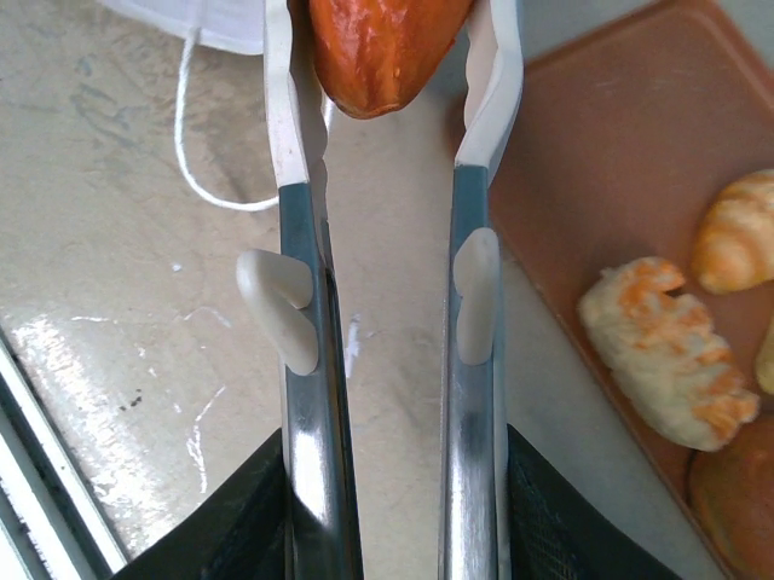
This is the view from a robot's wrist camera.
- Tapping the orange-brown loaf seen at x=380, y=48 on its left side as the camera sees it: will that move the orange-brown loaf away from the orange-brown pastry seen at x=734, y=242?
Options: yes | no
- no
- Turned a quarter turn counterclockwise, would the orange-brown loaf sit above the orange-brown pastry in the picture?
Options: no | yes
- no
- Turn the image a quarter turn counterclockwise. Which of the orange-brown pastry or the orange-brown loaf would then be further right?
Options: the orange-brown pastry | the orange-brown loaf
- the orange-brown pastry
